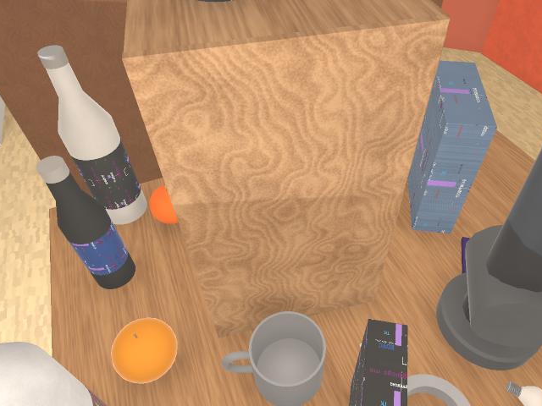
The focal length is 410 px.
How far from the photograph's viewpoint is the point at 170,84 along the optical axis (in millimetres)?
289

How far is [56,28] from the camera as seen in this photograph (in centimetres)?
69.7

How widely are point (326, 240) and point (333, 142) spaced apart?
14.4 cm

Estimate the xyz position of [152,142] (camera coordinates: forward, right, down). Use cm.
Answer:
(32.1, -9.1, -4.7)

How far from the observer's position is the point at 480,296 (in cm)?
45.7

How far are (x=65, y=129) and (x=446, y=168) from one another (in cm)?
54.6

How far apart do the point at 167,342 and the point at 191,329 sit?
0.242ft

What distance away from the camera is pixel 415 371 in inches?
20.73

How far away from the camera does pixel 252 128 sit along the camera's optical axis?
1.082 feet

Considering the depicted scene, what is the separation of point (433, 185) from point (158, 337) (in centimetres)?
44.0

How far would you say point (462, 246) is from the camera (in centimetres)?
64.7

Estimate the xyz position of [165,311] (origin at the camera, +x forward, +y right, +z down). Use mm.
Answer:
(611, -154, 160)

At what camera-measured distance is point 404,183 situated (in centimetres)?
41.9

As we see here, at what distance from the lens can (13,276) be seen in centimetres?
163.7

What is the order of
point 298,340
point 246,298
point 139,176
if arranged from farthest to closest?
point 139,176 > point 298,340 > point 246,298

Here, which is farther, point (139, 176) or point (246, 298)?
point (139, 176)

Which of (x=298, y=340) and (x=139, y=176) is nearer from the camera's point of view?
(x=298, y=340)

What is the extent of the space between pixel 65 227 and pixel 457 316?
53.2 cm

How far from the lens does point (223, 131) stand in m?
0.326

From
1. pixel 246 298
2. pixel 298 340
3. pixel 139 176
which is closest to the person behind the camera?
pixel 246 298

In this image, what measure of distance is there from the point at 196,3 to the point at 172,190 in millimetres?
154

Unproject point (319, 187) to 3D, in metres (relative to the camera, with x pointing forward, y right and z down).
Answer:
(0.396, 0.048, -0.015)
